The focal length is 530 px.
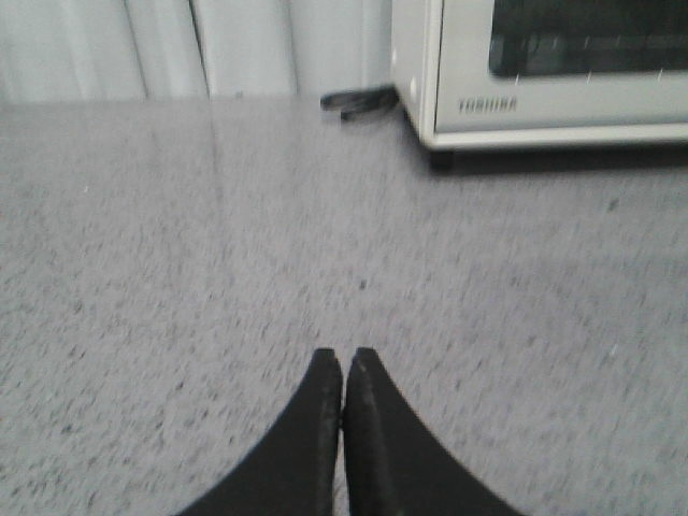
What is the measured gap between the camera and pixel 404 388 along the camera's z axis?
209 millimetres

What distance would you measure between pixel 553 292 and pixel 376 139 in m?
0.258

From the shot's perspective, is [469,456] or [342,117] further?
[342,117]

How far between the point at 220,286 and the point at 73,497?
0.401 ft

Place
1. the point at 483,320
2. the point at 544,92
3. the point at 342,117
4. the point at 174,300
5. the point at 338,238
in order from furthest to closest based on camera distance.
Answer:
the point at 342,117, the point at 544,92, the point at 338,238, the point at 174,300, the point at 483,320

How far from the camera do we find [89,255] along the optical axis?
31.0 centimetres

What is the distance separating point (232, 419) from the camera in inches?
7.79

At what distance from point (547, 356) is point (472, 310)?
4.1 cm

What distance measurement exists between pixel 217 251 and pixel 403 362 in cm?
14.0

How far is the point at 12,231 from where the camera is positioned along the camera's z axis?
1.122 ft

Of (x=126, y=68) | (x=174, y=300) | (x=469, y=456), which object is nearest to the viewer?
(x=469, y=456)

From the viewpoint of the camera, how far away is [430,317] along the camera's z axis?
24.8 cm

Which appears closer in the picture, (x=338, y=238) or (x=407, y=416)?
(x=407, y=416)

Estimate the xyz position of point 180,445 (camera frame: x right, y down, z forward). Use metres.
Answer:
(-0.058, 0.075, 0.188)

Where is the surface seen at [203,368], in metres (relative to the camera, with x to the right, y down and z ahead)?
(-0.059, 0.056, 0.223)

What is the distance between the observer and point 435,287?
27.0cm

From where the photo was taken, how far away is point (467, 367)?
0.219m

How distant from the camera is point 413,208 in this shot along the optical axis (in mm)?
352

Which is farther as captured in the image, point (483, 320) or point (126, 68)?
point (126, 68)

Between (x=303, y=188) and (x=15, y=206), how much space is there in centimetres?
20.3

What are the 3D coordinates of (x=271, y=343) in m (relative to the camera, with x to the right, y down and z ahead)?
(-0.033, 0.049, 0.235)

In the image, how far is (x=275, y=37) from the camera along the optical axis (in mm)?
609

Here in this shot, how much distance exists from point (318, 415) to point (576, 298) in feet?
0.694
